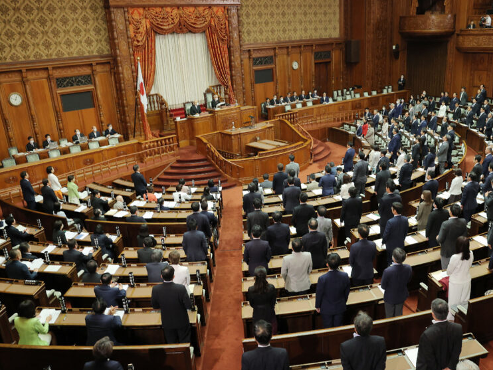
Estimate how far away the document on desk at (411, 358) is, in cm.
455.9
